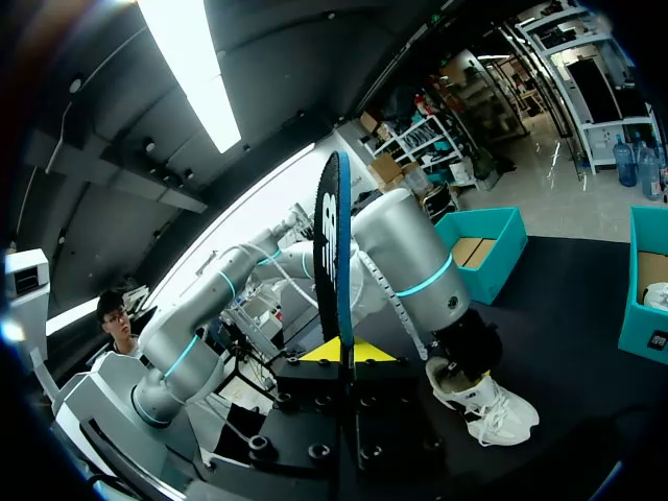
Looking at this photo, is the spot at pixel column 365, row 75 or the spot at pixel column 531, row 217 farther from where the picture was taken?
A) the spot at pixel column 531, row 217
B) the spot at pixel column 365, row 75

B

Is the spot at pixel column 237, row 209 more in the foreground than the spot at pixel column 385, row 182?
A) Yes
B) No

B

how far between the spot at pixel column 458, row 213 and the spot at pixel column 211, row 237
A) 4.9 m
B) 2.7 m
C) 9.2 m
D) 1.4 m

A

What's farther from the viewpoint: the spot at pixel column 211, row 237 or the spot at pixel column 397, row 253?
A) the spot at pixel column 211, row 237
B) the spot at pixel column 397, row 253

A

